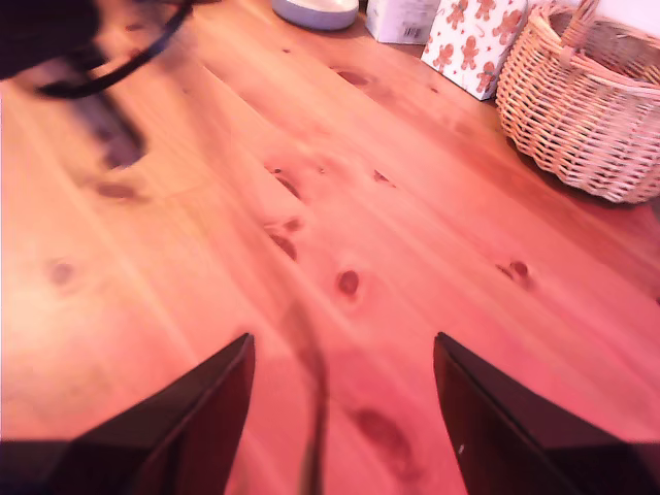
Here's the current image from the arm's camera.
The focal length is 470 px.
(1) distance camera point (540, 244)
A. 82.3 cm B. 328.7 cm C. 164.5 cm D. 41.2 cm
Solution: D
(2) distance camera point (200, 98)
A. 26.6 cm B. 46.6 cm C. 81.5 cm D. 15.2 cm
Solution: B
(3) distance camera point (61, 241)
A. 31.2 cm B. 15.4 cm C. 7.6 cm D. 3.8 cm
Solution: A
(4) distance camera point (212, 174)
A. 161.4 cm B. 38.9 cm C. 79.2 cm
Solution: B
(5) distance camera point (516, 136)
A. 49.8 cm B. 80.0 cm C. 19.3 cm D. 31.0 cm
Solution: A
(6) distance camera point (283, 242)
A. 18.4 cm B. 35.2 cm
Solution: B
